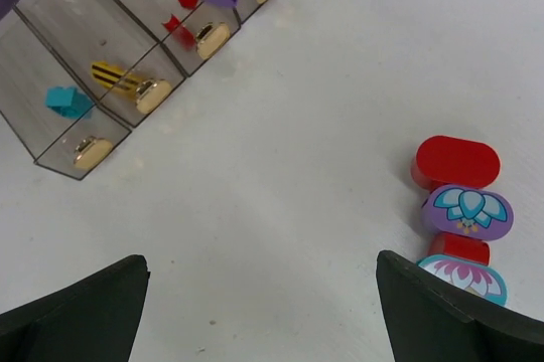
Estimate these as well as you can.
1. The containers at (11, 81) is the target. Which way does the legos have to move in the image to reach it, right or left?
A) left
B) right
A
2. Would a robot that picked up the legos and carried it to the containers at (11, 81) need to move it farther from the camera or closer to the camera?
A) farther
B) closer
A
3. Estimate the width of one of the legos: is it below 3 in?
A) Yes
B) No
A
